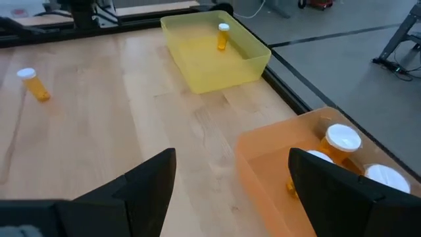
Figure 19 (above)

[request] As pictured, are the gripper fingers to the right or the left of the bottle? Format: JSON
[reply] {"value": "right"}
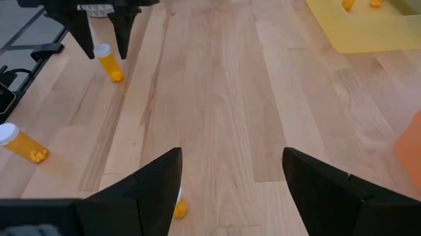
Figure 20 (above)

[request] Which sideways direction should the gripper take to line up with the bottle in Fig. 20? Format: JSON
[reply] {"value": "left"}
